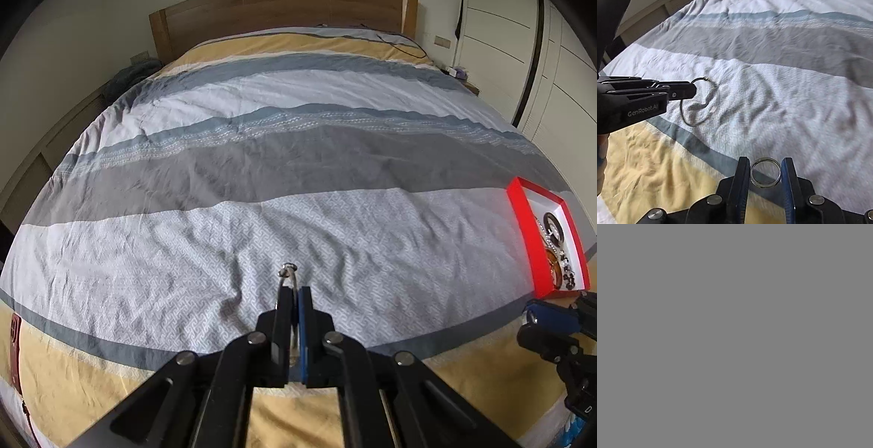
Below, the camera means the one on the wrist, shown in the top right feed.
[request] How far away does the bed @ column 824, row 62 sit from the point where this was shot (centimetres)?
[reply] 28.9 cm
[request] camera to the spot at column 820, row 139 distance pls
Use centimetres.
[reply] 21.0 cm
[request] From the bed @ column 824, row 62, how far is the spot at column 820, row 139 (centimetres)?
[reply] 14.6 cm
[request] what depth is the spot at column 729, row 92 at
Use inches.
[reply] 12.6 in
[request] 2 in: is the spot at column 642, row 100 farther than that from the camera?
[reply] Yes
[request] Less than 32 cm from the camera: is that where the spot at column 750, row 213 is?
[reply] Yes
